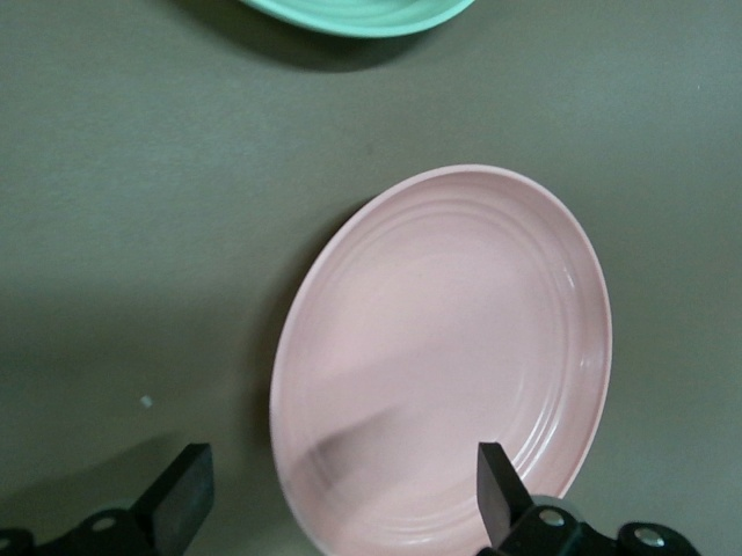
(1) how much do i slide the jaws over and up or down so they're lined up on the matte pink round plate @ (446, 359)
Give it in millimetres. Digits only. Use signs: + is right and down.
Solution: 47, -17
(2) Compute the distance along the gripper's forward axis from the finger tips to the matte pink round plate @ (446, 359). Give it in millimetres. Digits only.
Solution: 67
